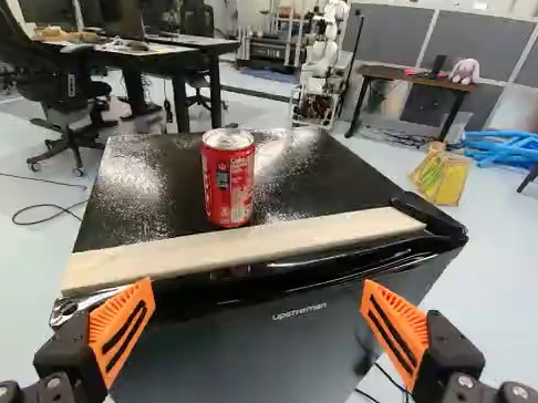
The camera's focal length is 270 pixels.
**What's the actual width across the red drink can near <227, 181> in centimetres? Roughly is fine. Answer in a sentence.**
From the image, the width of the red drink can near <227, 181> is estimated at 6 cm.

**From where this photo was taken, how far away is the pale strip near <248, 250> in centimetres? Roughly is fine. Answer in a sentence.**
The camera is separated from the pale strip near <248, 250> by 30 cm.

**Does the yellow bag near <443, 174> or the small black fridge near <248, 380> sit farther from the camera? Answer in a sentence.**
Between the small black fridge near <248, 380> and the yellow bag near <443, 174>, the one that lies farther from the camera is the yellow bag.

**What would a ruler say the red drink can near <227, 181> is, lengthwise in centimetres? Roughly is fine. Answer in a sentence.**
Based on the photo, the length of the red drink can near <227, 181> is estimated at 12 cm.

